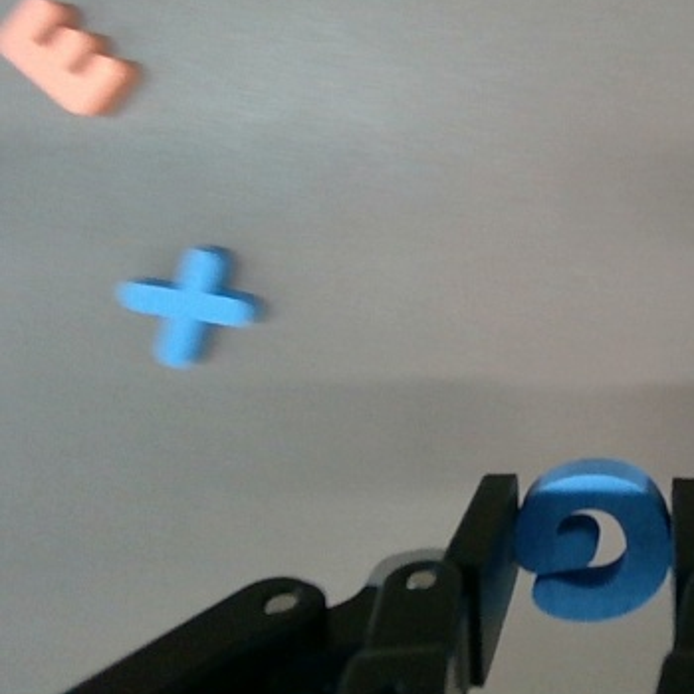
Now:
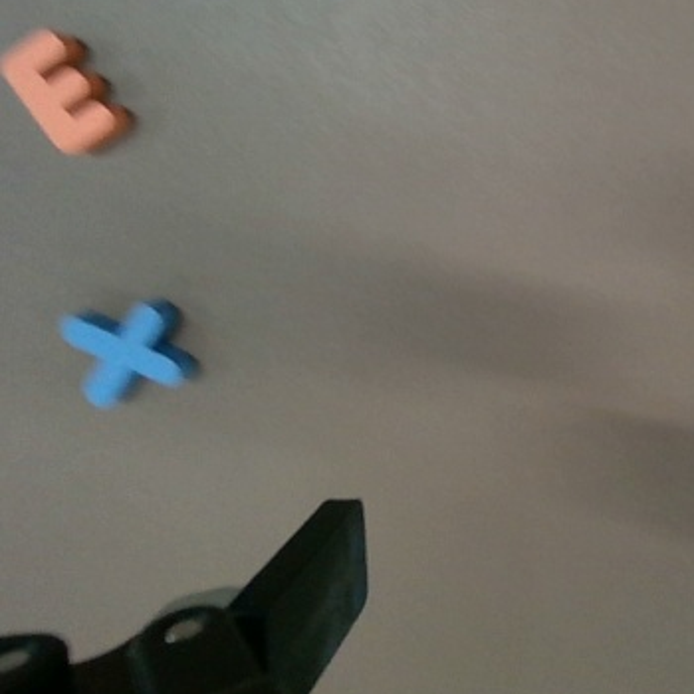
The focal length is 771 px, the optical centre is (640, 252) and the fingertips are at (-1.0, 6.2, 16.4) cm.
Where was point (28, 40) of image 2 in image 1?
[18, 12]
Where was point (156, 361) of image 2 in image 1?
[222, 305]
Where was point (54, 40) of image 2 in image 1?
[43, 6]
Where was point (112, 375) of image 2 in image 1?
[180, 330]
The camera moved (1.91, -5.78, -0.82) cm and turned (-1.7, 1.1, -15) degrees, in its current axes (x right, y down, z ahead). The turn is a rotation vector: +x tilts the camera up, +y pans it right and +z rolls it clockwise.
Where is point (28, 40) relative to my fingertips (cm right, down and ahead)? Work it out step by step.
In image 1: (18, 12)
Lens distortion: small
Without the rotation = (18, 12) rotated by (1.7, -1.1, 15) degrees = (74, -177)
Disparity in y = -177 − 40 = -217 px
Pixels from centre = -177 − 252 = -429 px
Depth = (focal length × move down − pixels from centre × move ahead) / disparity = (771 × (-5.78) − (-429) × (-0.82)) / (-217) = (-4456.38 − 351.78) / (-217) = -4808.16 / (-217) = 22.2 cm
Right of the camera ≈ -17.8 cm
Down from the camera ≈ -6.2 cm
Offset = (right, down, depth) − fingertips = (-17.8, -6.2, 22.2) − (-1.0, 6.2, 16.4) = (-16.8, -12.4, 5.8) cm
Would closing now pinch that exact spot? no
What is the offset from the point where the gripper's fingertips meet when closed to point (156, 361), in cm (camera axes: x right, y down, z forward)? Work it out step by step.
In image 1: (222, 305)
Lens distortion: small
Without the rotation = (222, 305) rotated by (1.7, -1.1, 15) degrees = (206, 170)
Disparity in y = 170 − 361 = -191 px
Pixels from centre = 170 − 252 = -82 px
Depth = (focal length × move down − pixels from centre × move ahead) / disparity = (771 × (-5.78) − (-82) × (-0.82)) / (-191) = (-4456.38 − 67.24) / (-191) = -4523.62 / (-191) = 23.7 cm
Right of the camera ≈ -15.1 cm
Down from the camera ≈ 3.4 cm
Offset = (right, down, depth) − fingertips = (-15.1, 3.4, 23.7) − (-1.0, 6.2, 16.4) = (-14.1, -2.8, 7.3) cm
Would closing now pinch that exact spot? no
